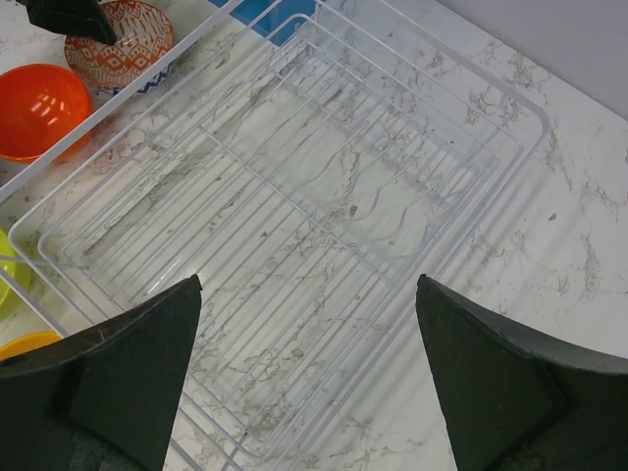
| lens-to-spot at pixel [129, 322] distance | 10.1 cm |
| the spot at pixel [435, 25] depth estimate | 50.9 cm |
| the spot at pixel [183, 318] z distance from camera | 13.3 cm |
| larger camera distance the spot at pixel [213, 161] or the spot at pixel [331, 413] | the spot at pixel [213, 161] |
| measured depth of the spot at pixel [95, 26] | 41.3 cm |
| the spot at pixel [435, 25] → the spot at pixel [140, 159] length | 41.6 cm |
